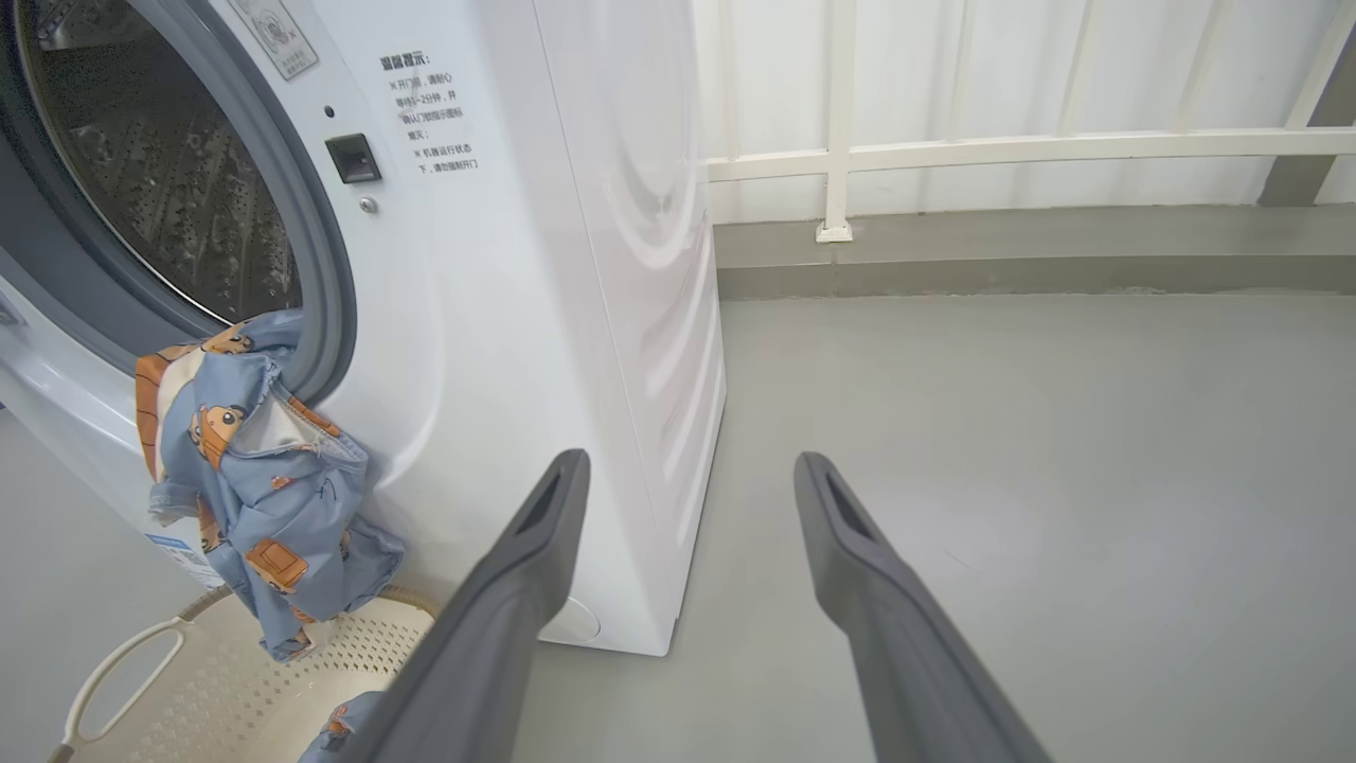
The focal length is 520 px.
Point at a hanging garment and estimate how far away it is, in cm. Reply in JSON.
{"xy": [255, 467], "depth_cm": 31.0}
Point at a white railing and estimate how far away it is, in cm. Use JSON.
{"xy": [953, 149], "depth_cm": 80.7}
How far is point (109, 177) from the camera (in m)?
0.374
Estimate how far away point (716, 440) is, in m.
0.637
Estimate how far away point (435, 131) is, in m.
0.195
